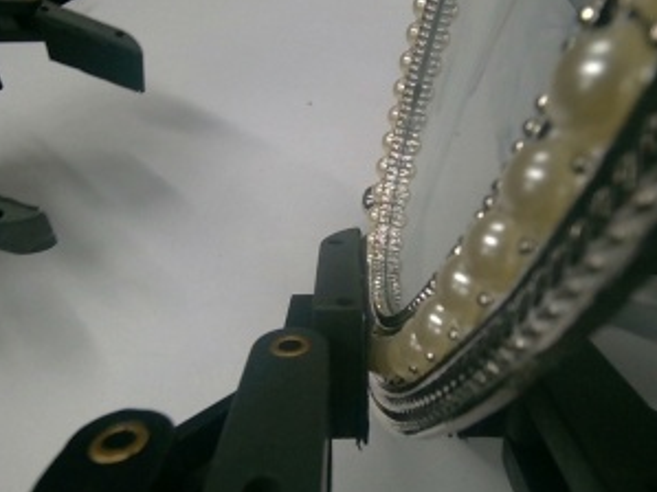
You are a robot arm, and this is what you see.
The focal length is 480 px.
Query: What is the direct line distance between the surface at column 229, row 253 and the surface at column 82, row 249?
Result: 70 millimeters.
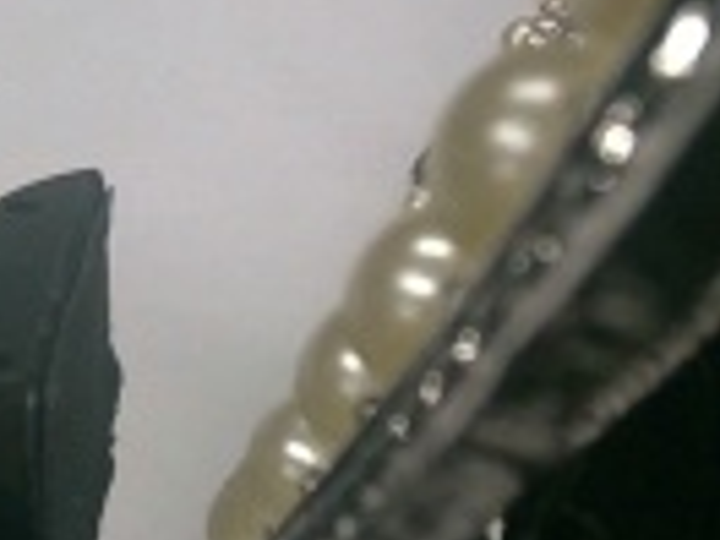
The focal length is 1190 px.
Query: What is the direct line distance between the surface at column 602, row 537 and the surface at column 84, row 90?
Result: 134 millimeters.
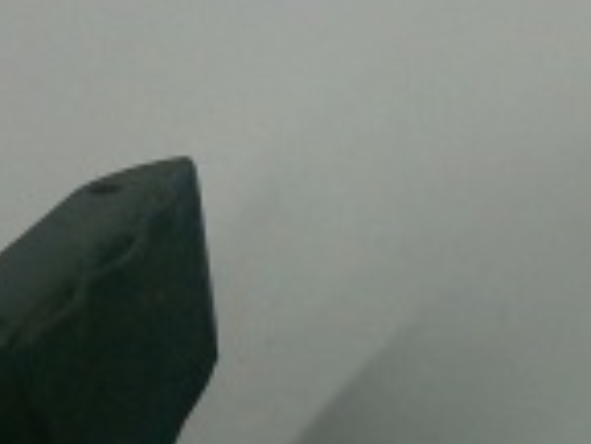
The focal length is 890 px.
Query: What is the direct line distance between the surface at column 432, row 100 and the surface at column 313, row 224?
Result: 28 millimeters.
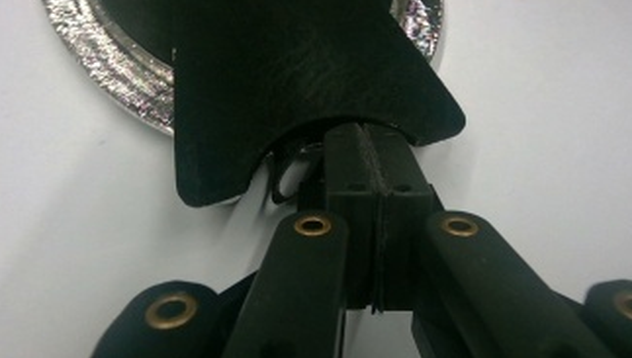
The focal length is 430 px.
Query: What is the direct line distance between the surface at column 345, row 163 and the surface at column 45, row 18?
Result: 111 millimeters.
